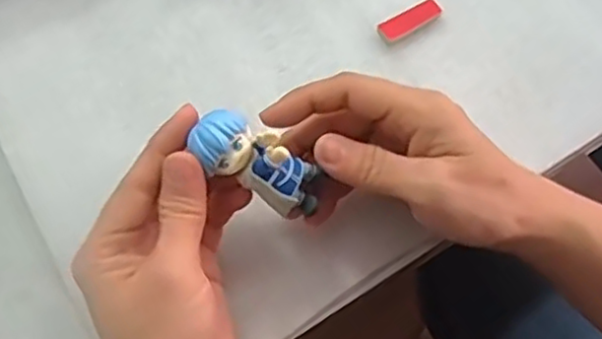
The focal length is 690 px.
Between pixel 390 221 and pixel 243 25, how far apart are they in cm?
13.8

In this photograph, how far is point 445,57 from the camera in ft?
1.24

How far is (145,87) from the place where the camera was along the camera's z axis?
0.37m

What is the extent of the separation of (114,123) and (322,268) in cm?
13.3

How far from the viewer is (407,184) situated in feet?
0.95

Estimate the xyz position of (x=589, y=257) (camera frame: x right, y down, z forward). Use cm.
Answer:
(13.0, 4.0, 31.0)

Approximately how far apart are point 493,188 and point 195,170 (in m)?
0.13

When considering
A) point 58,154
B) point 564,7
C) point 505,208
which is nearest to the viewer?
point 505,208

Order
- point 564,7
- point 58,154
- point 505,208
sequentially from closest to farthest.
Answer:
point 505,208 → point 58,154 → point 564,7

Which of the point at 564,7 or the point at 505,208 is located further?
the point at 564,7

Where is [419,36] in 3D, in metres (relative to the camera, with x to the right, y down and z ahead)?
(0.066, -0.074, 0.382)

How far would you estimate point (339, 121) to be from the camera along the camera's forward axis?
1.058 feet

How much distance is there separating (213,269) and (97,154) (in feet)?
0.30

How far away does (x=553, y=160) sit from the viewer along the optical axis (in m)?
0.36

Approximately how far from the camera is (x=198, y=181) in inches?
11.28

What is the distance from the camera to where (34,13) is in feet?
1.27

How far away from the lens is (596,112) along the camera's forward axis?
0.37 m

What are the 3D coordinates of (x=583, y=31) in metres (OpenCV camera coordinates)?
(0.161, -0.079, 0.389)

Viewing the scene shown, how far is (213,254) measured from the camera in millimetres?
324

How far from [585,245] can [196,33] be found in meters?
0.23
